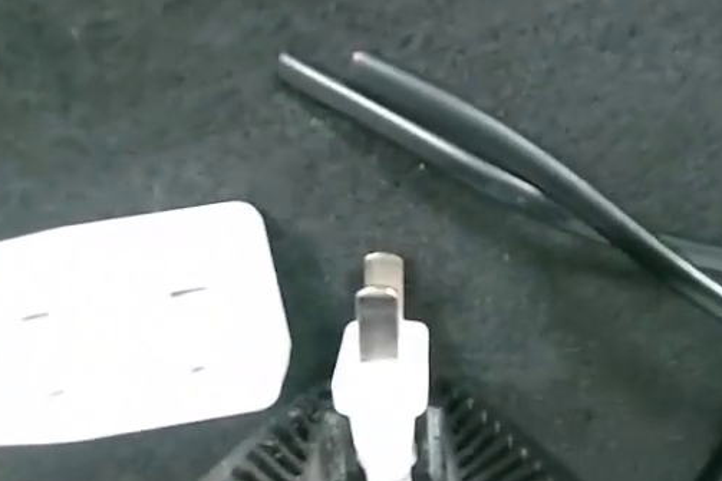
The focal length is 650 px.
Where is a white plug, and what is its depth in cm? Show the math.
Pixel: (379, 385)
Opposite edges: (331, 386), (427, 399)
Apparent size = √((427 - 331)² + (399 - 386)²) = 97 px
Actual size ≈ 1.6 cm
Distance = focal length · actual size / apparent size = 650 · 1.6 / 97 = 10.7 cm
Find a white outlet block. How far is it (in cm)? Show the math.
Pixel: (138, 323)
Opposite edges: (109, 219), (141, 430)
Apparent size = √((141 - 109)² + (430 - 219)²) = 213 px
Actual size ≈ 3.3 cm
Distance = focal length · actual size / apparent size = 650 · 3.3 / 213 = 10.1 cm
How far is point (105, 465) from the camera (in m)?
0.12
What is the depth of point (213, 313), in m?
0.09
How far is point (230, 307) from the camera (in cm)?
9.4
